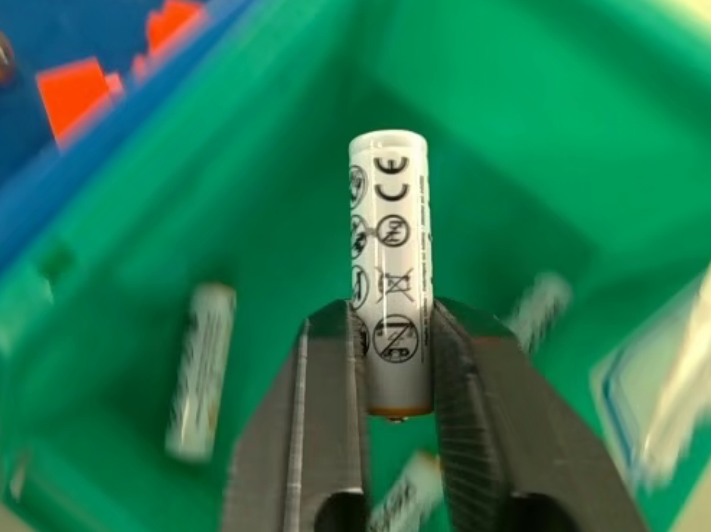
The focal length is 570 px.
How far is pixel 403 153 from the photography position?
0.322 ft

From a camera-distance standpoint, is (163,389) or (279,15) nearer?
(279,15)

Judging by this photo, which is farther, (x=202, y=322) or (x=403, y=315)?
(x=202, y=322)

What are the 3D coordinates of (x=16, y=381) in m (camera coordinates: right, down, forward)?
(-0.063, 0.022, 0.100)

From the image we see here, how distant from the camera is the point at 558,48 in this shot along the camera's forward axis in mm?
150

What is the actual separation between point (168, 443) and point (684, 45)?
0.17 meters

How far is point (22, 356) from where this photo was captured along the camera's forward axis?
96mm

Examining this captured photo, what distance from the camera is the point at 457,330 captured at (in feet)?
0.26

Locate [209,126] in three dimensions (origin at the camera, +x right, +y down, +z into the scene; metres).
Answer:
(-0.030, -0.028, 0.114)

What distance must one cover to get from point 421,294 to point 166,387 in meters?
0.10

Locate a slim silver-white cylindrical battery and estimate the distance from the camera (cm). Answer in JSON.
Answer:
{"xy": [391, 274], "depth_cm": 9.4}

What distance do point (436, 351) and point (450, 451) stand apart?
0.061ft

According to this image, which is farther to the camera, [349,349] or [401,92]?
[401,92]

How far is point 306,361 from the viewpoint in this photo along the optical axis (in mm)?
74

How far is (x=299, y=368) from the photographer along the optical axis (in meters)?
0.07

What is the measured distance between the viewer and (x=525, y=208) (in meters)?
0.20

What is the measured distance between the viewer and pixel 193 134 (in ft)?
0.37

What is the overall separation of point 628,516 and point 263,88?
10.3cm
